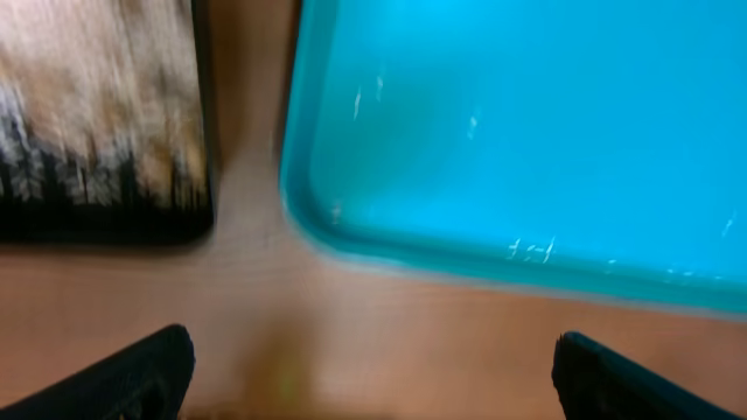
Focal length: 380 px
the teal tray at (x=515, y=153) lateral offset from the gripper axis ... right: 7.7 centimetres
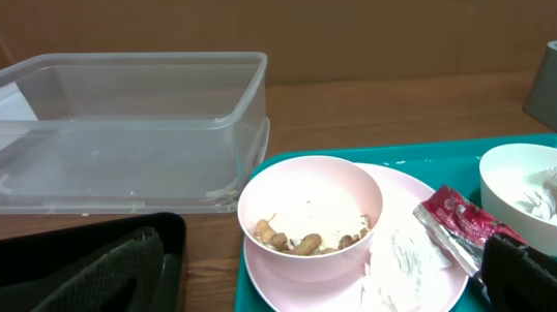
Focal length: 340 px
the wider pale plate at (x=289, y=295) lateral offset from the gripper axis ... left: 2.5 centimetres
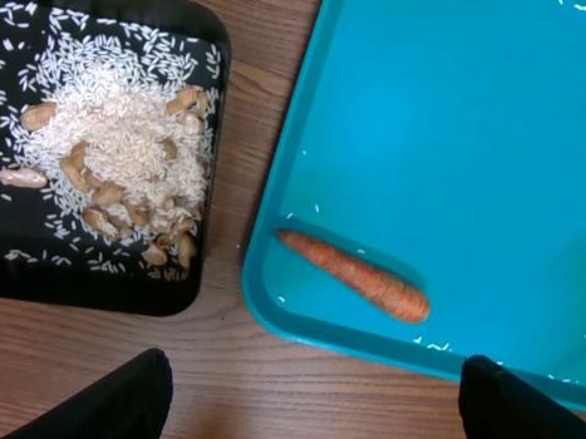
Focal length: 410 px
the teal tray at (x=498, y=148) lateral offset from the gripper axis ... right: 13.2 centimetres
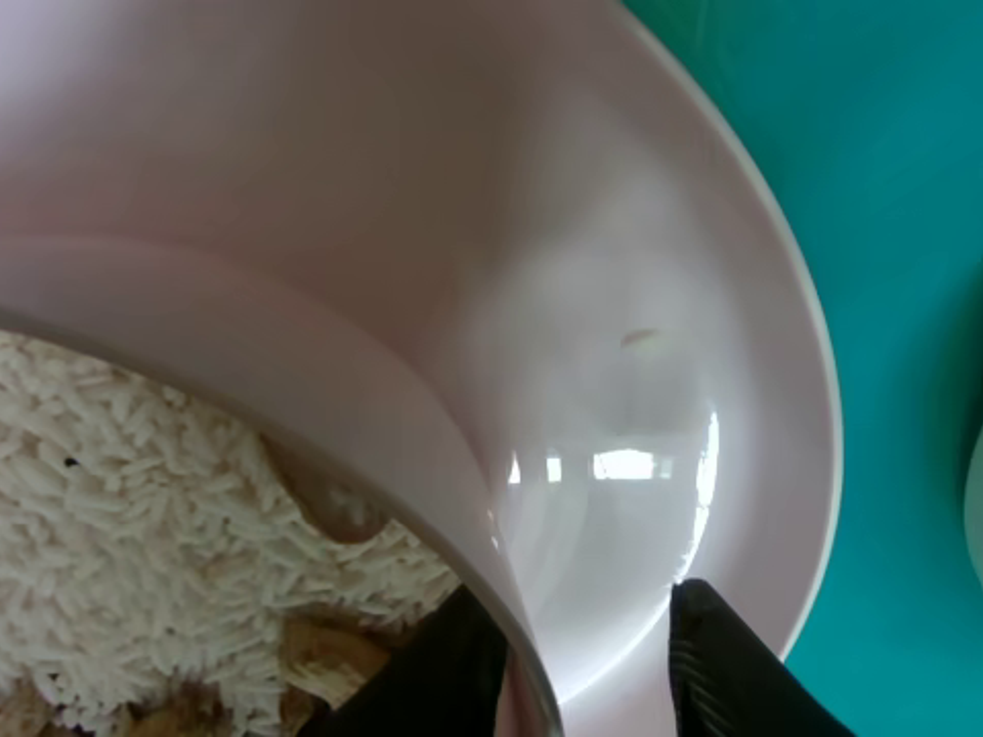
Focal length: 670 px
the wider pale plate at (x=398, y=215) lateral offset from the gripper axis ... left: 2.6 centimetres
